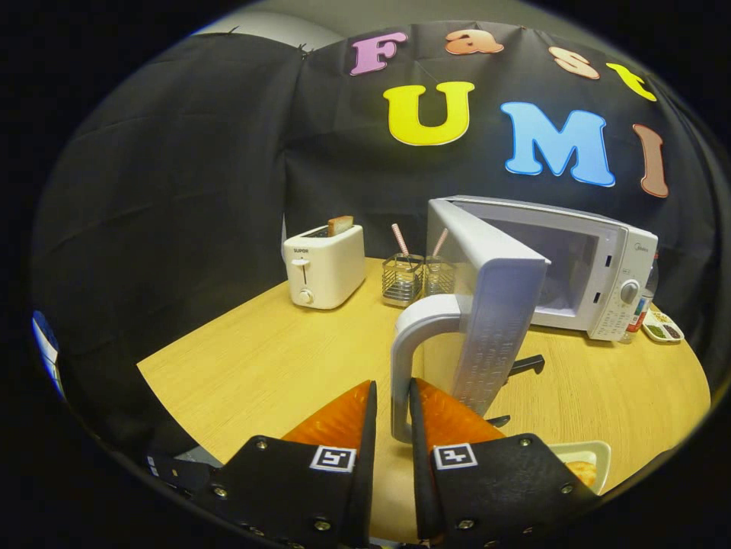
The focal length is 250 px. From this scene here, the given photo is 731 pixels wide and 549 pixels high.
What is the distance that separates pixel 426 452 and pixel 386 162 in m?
0.869

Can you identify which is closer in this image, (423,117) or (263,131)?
(423,117)

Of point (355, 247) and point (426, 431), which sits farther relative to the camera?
point (355, 247)

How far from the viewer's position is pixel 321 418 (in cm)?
9.5

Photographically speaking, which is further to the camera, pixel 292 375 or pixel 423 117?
pixel 423 117

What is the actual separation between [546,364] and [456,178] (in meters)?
0.645

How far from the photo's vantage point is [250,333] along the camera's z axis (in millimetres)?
445

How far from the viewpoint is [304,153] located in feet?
2.883

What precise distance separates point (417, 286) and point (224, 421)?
463mm

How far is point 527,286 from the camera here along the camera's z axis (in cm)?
8.7

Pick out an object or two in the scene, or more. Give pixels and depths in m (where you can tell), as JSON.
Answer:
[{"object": "cream shallow tray", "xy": [603, 451]}, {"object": "round light-wood table", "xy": [264, 358], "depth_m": 0.374}]

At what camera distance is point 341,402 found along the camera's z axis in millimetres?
110

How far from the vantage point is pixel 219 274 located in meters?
0.779

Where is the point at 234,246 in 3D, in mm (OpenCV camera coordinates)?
(-479, -118, 813)

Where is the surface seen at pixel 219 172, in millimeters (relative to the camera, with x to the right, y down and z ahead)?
(-508, -398, 679)

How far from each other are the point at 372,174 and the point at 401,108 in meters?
0.306

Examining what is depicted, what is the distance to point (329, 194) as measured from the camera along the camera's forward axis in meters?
0.902

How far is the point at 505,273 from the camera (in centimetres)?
8.8
